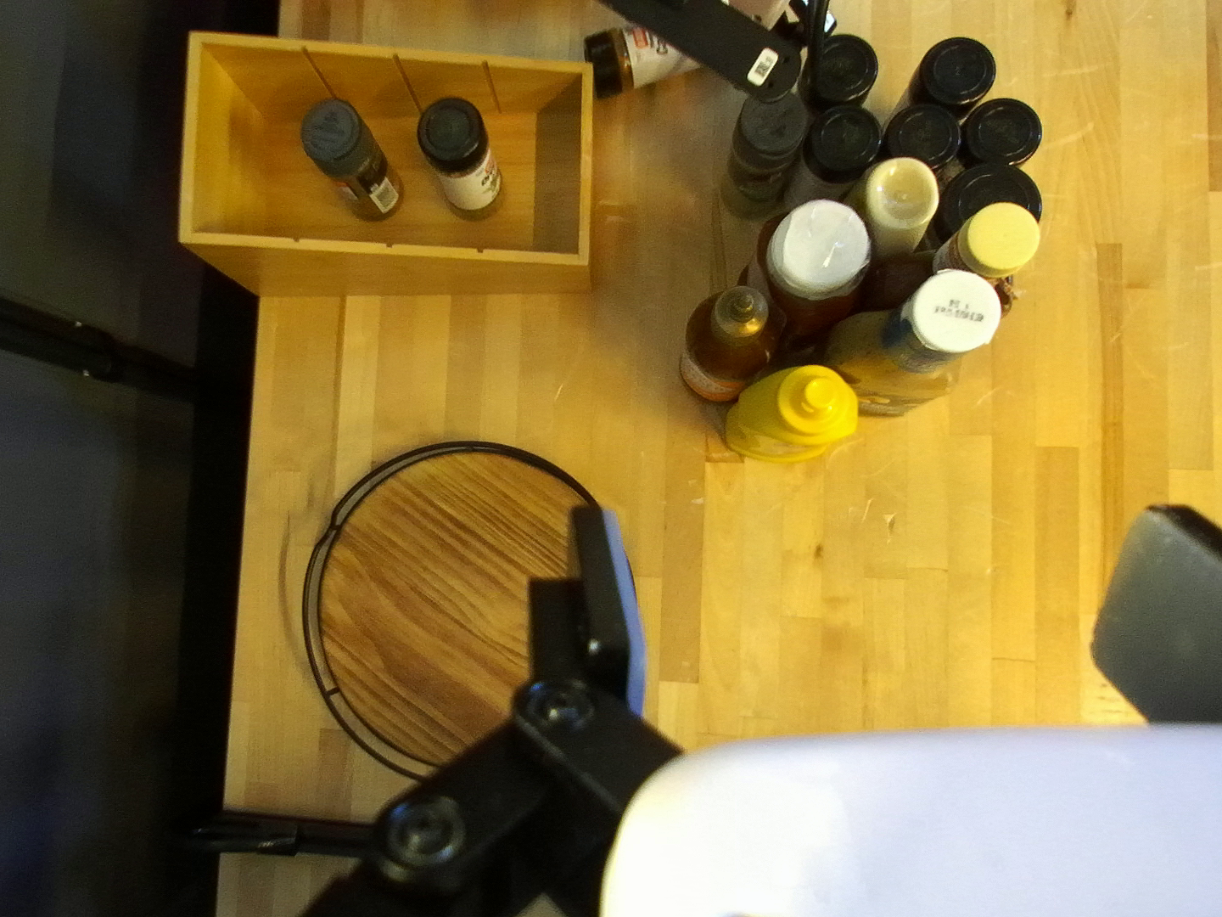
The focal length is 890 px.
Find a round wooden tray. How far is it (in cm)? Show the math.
Position in the image: (443, 539)
Endpoints: (364, 747), (490, 443)
Size in the image = sqrt((490 - 364)**2 + (747 - 443)**2) = 329 px
True size ~ 24.0 cm
Distance from the camera = focal length * true size / size in the image = 890 * 24.0 / 329 = 64.9 cm
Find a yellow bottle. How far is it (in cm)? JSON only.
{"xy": [793, 412], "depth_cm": 51.7}
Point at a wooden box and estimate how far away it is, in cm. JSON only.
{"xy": [318, 262], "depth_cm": 62.3}
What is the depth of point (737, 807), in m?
0.075
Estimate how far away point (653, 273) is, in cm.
67.4
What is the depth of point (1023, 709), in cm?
61.0
